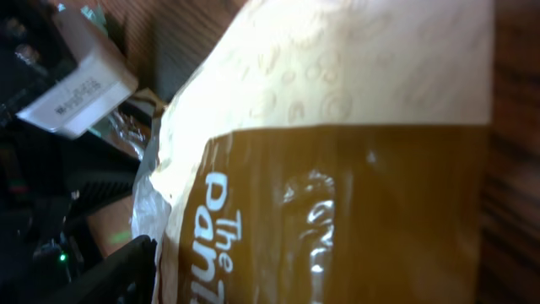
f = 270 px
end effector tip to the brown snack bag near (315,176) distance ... 1.6 inches
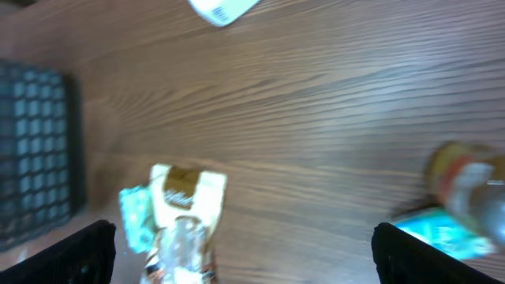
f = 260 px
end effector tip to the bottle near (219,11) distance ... 13.2 inches
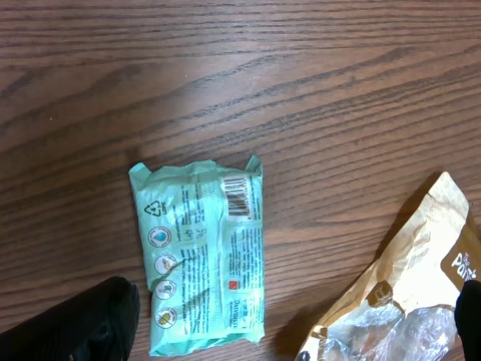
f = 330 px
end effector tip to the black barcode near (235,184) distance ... 4.5 inches
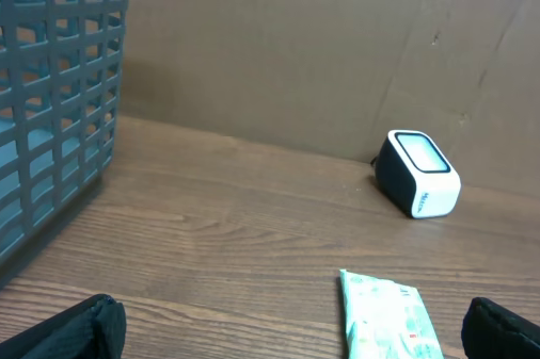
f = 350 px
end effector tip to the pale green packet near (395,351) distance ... 8.1 inches
